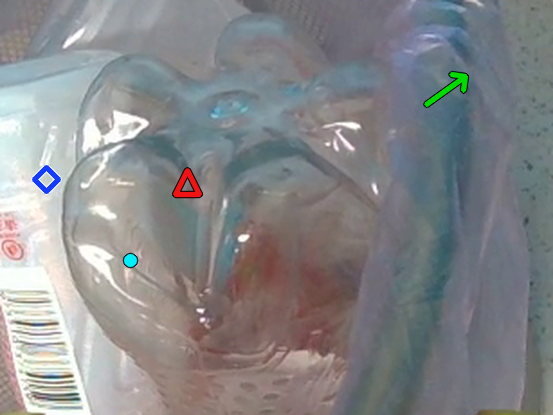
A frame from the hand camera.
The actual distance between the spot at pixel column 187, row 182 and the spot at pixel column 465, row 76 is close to 0.07 m.
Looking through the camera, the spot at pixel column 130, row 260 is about 0.15 m away.
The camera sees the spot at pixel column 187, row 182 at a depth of 0.15 m.
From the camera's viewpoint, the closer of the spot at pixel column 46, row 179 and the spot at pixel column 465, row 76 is the spot at pixel column 465, row 76.
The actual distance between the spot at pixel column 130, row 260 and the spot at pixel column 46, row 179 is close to 0.04 m.
